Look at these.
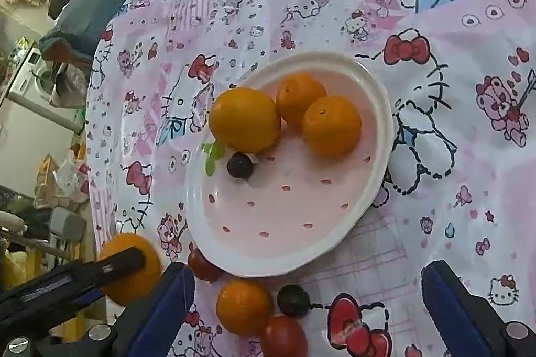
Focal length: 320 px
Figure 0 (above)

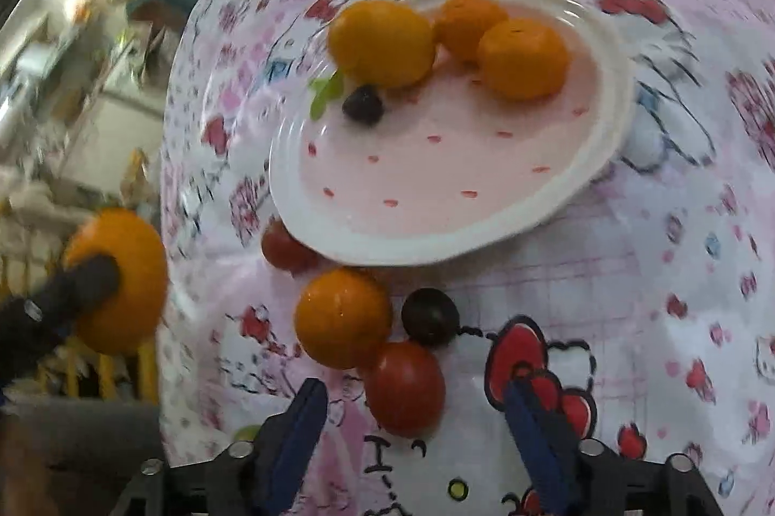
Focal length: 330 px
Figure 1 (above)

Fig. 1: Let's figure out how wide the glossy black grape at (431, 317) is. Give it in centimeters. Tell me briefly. Side to side, the width of the glossy black grape at (431, 317) is about 2.3 cm.
